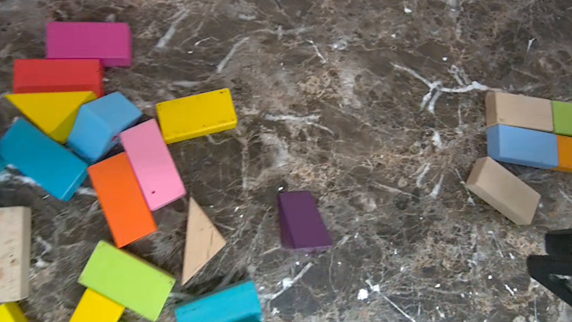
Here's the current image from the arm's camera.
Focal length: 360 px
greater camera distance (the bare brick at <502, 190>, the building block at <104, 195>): the bare brick
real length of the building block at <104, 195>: 6.0 cm
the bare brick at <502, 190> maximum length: 6.6 cm
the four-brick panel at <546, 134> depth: 33.0 cm
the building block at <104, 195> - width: 3.0 cm
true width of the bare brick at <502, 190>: 3.4 cm
